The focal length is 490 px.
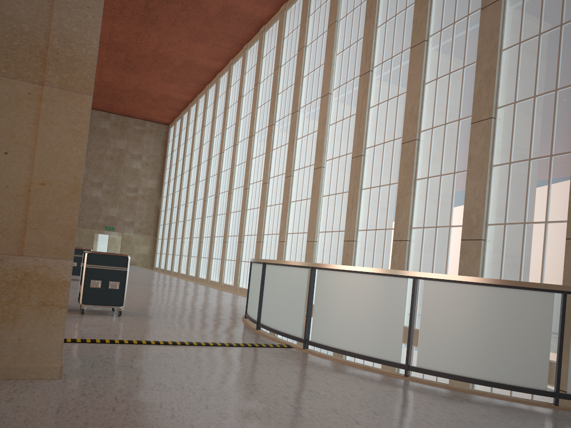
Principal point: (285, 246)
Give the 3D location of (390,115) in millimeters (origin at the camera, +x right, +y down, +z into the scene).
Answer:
(4001, -4999, 18783)

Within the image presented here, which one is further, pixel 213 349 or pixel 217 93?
pixel 217 93

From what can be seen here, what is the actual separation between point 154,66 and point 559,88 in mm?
35994

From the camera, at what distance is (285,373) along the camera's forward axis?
7.63 m

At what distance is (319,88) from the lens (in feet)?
80.3

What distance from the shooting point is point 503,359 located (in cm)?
745

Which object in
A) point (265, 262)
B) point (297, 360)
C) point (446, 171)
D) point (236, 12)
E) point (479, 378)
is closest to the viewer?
point (479, 378)

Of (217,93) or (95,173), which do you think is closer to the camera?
(217,93)

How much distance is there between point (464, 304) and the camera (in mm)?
7783

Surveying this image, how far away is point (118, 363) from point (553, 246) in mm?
10336

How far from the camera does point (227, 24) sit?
33.0m

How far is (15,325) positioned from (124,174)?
181ft

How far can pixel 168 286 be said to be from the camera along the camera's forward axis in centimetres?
2602

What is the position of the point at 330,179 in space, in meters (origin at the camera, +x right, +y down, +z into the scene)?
(2.06, -3.02, 22.39)

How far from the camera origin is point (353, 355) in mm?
8898

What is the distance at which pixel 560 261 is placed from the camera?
38.8 ft

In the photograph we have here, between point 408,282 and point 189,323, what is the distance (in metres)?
8.03

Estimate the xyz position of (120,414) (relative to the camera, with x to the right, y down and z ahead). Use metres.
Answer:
(-1.66, 1.68, 4.94)

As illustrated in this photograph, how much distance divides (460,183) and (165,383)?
11.7 m

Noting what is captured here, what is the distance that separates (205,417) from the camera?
510 cm

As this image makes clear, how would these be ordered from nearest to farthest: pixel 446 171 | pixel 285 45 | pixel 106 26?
pixel 446 171 < pixel 285 45 < pixel 106 26

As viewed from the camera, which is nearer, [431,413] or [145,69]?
[431,413]

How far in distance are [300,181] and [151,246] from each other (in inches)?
1498
